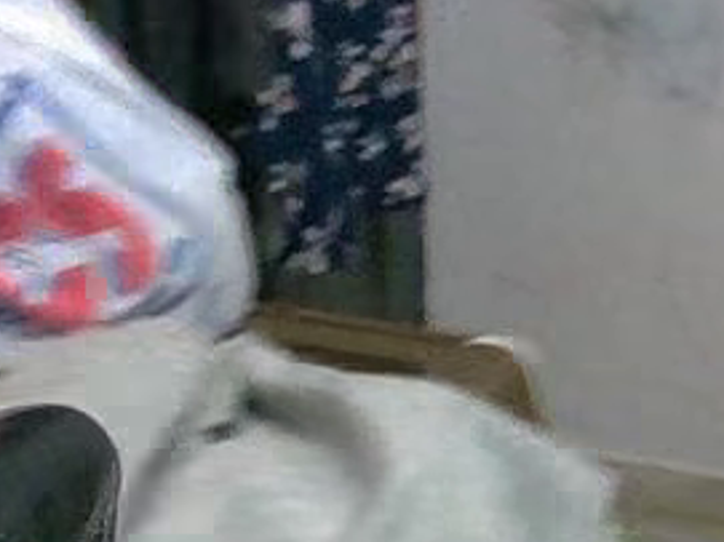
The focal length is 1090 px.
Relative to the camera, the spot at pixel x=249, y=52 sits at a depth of thirty-nine inches.
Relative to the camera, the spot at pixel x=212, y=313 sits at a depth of eighteen inches.
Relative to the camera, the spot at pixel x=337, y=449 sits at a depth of thirteen inches.
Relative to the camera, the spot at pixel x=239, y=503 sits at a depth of twelve inches.
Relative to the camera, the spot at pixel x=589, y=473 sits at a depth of fifteen inches.
